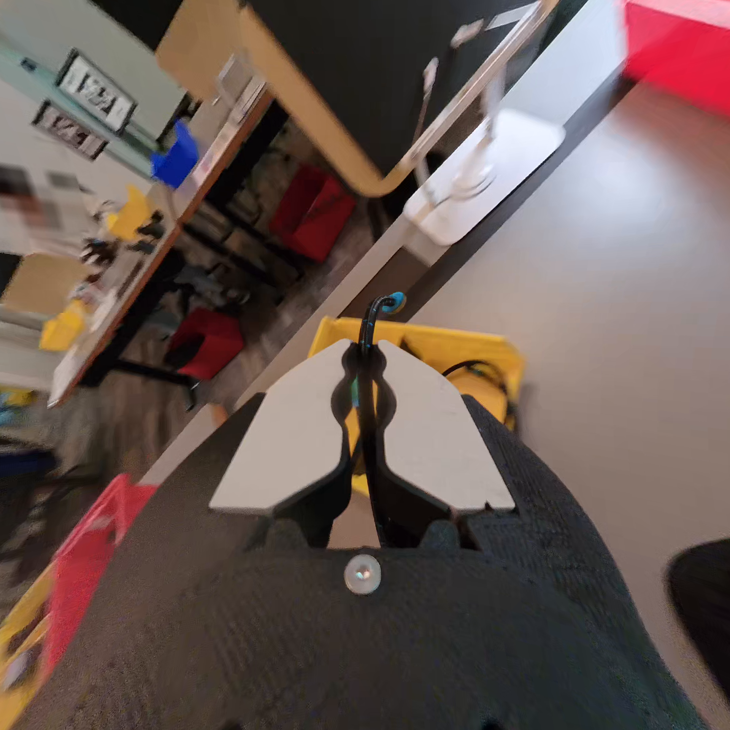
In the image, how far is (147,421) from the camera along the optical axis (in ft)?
8.403

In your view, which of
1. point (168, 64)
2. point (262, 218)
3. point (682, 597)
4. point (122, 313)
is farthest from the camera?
point (262, 218)

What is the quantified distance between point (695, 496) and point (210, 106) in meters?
2.187

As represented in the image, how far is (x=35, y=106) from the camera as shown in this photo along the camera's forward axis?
2.782 metres

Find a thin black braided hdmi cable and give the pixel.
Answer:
[367,327]

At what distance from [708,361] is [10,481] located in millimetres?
3860

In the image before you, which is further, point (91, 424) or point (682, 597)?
point (91, 424)

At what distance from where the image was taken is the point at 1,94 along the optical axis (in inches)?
103.86

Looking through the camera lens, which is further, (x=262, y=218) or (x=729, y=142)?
(x=262, y=218)

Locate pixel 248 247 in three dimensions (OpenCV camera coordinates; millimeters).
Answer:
(-943, -946, 2471)

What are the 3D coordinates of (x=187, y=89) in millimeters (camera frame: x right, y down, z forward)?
(-709, -1099, 1222)

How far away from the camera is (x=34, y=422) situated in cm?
461.0

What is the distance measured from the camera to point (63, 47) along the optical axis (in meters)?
3.955

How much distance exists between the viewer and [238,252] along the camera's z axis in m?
2.555

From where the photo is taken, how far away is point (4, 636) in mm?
698

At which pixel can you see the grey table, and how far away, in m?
[612,316], 0.366 m

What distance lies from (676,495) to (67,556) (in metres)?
1.038

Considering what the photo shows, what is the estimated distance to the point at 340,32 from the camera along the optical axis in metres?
0.336

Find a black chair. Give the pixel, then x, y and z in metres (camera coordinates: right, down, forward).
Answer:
(703,600), at (0.283, 0.197, 0.256)

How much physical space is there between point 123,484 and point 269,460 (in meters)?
0.717

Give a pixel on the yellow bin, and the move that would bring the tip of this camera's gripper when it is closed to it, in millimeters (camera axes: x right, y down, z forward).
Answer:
[482, 351], offset (143, -7, 229)
